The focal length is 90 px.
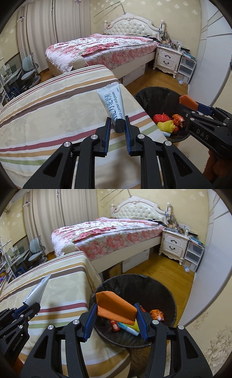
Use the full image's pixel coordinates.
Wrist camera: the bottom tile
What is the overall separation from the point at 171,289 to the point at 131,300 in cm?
90.3

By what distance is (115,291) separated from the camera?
33.5cm

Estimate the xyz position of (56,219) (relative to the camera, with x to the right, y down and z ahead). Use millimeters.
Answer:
(-1778, -1860, 1671)

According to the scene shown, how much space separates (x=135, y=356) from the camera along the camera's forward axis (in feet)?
1.683

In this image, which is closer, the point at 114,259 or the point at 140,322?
the point at 140,322

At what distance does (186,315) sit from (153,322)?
0.776 m

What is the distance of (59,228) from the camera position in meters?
1.414

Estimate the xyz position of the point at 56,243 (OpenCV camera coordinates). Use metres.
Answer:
(-0.672, -0.441, 0.766)

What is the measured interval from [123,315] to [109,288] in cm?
22.4

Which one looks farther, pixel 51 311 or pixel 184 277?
pixel 184 277

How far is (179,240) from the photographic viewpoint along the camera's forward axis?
1.141 meters

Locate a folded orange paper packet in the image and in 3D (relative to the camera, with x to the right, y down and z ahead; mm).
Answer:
(114, 305), at (-2, 28, 107)

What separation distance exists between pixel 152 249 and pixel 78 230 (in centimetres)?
138.2

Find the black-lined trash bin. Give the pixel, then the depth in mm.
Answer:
[167,293], 278 mm

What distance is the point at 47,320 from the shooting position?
0.141 m

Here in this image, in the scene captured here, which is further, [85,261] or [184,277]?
[184,277]

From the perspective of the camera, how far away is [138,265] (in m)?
1.388

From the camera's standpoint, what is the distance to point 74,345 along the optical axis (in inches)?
1.77

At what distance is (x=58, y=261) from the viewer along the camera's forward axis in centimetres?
33.9
